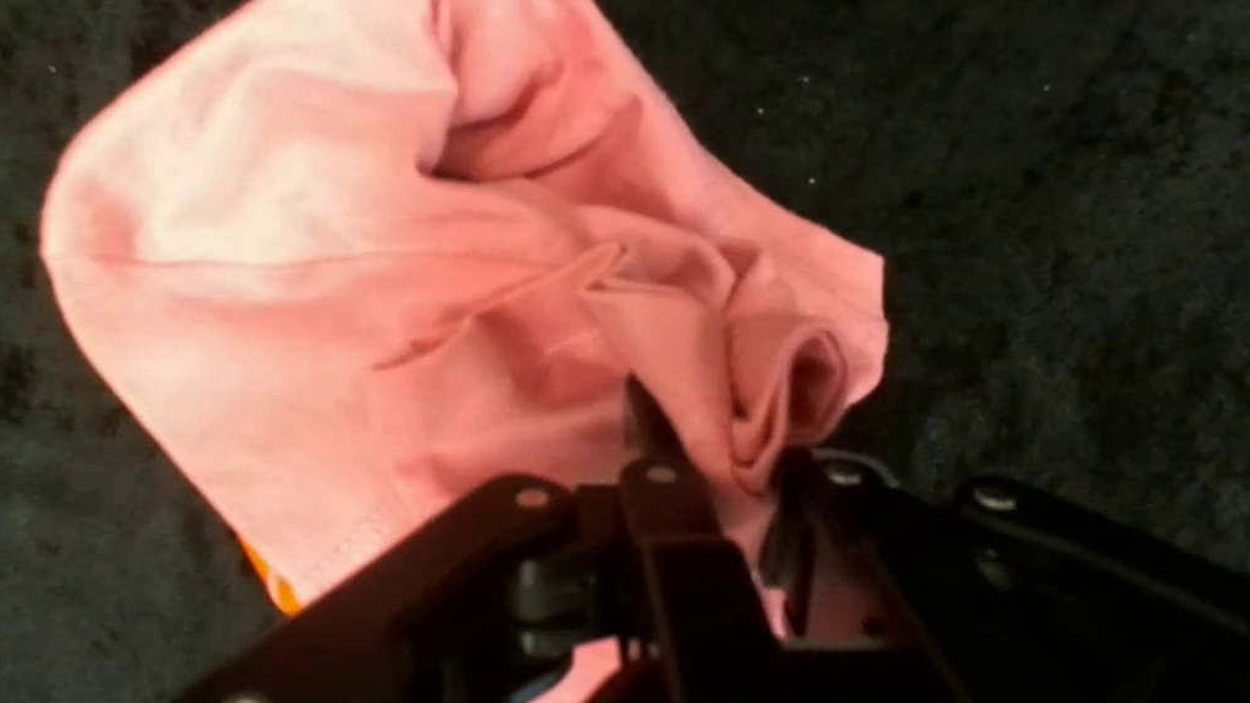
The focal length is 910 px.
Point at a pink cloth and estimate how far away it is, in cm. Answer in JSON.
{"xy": [401, 226], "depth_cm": 16.0}
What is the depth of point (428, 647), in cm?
9.5
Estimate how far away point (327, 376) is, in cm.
16.1
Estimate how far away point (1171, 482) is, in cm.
20.9
